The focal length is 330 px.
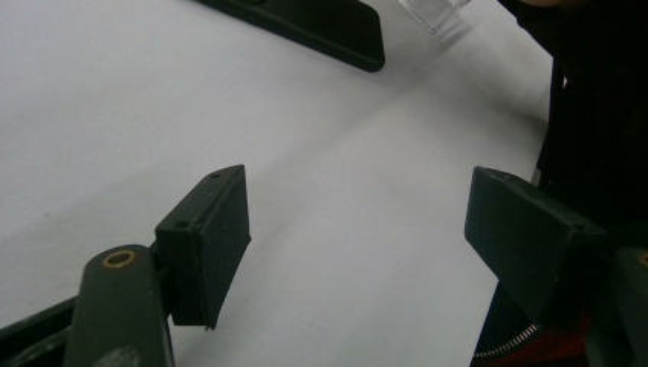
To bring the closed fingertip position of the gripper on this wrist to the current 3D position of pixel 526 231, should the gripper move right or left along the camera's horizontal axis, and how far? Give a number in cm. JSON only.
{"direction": "right", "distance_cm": 4.0}

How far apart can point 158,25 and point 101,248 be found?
0.132m

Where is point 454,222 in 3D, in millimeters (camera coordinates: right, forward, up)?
(88, 224, -26)

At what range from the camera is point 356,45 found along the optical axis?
25.2 cm

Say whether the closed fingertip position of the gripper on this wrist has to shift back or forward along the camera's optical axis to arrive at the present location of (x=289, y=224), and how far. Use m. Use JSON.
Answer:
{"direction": "forward", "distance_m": 0.057}

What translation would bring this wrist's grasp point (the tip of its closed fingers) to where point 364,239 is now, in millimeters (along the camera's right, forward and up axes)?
(13, 73, -29)

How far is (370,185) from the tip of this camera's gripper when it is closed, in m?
0.095

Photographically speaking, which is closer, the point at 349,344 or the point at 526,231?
the point at 526,231

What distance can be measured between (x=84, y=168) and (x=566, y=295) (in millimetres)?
170

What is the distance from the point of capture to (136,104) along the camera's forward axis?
0.161 metres

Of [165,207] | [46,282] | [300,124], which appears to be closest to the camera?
[46,282]

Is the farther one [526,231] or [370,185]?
[370,185]

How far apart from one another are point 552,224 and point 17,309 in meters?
0.160

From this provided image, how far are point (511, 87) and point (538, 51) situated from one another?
15.8cm

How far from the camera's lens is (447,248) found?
0.209 metres

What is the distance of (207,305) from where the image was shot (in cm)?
6.9

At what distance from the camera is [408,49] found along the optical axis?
0.305m

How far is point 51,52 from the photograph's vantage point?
0.154m

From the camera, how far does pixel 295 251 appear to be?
163 millimetres

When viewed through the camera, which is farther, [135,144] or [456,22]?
[456,22]

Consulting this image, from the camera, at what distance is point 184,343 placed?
125 millimetres

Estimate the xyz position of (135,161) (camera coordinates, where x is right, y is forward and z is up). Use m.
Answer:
(-0.085, 0.148, 0.010)

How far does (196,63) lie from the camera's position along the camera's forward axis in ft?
0.619

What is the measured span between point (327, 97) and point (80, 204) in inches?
6.01

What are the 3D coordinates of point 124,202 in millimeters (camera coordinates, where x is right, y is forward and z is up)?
(-84, 139, -8)

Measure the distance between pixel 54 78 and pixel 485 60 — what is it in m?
0.385

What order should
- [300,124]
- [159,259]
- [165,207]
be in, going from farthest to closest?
[300,124], [165,207], [159,259]
